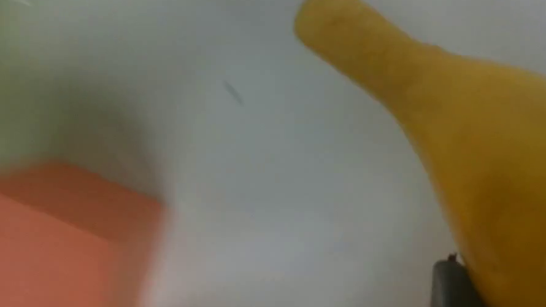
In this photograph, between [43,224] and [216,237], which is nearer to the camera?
[43,224]

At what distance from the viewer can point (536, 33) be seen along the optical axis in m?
0.130

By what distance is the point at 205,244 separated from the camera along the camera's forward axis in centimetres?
16.0

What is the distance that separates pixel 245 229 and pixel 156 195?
26mm

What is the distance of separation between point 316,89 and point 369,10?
0.079ft

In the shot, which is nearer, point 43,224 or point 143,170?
point 43,224

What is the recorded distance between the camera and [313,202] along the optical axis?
0.497 ft

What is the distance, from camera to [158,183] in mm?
158

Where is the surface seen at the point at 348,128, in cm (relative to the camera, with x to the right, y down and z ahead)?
(2.0, -0.7, 14.5)

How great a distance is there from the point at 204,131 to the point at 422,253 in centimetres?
6.8

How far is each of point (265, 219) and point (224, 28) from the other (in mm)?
52

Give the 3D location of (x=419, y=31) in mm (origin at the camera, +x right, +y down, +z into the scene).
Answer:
(36, -30, 135)

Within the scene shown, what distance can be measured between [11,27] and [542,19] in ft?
0.442

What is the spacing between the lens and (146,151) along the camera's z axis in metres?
0.157

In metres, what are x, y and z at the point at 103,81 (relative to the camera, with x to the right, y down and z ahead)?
(-0.045, -0.019, 0.154)

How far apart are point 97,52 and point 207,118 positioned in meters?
0.033

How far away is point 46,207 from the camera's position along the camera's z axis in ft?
0.438

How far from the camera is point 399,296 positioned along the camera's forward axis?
6.00 inches

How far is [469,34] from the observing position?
0.133 m

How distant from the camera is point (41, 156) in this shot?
0.162 metres
